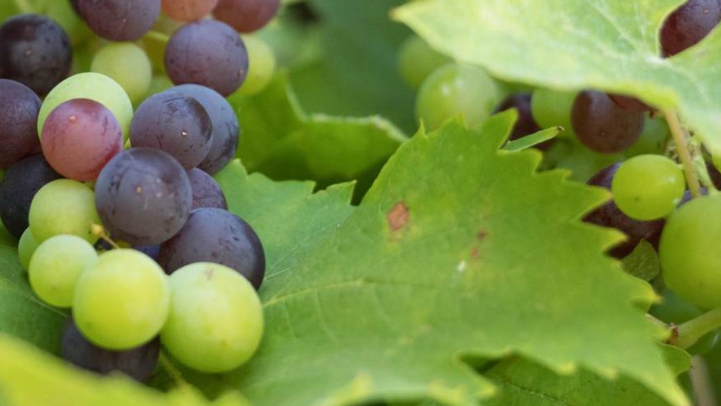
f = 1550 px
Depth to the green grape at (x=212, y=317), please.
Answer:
roughly 22.8 cm
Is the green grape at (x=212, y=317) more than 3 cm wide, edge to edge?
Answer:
no
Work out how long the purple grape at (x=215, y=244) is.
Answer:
roughly 1.6 cm
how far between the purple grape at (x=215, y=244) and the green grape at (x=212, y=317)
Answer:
roughly 1.8 cm
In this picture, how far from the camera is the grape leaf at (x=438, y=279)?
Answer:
roughly 23.2 cm
